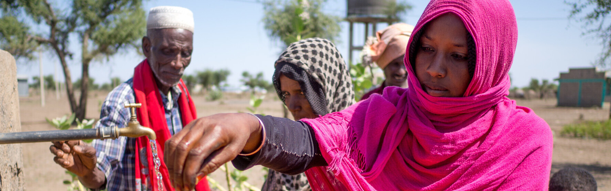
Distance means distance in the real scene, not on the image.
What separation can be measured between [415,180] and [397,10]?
54.5ft

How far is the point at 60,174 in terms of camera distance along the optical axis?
22.9 ft

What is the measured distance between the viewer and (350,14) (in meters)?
15.5

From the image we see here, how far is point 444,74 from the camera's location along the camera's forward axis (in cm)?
121

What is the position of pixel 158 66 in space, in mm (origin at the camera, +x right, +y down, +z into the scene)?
(-897, -178, 2400)

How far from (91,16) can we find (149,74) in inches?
566

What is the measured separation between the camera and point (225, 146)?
0.83m

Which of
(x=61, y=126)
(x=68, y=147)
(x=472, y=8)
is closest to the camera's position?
(x=472, y=8)

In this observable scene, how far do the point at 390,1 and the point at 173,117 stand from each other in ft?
47.3

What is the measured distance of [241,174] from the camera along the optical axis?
134 inches

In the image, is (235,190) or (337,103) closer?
(337,103)

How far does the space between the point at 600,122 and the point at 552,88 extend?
3697cm

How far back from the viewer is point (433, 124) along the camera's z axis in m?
1.30

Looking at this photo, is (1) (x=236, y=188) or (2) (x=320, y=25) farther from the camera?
(2) (x=320, y=25)

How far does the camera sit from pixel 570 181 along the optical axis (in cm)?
234

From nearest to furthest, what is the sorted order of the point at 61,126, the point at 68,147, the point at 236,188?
the point at 68,147
the point at 61,126
the point at 236,188

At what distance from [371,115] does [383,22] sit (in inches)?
594

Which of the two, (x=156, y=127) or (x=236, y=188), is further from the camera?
(x=236, y=188)

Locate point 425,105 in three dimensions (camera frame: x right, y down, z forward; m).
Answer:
(0.38, 0.03, 1.27)

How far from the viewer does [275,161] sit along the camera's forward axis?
103 cm

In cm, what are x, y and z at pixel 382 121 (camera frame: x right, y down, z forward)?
(24, 8, 127)

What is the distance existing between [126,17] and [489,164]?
16476mm

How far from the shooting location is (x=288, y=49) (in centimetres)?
196
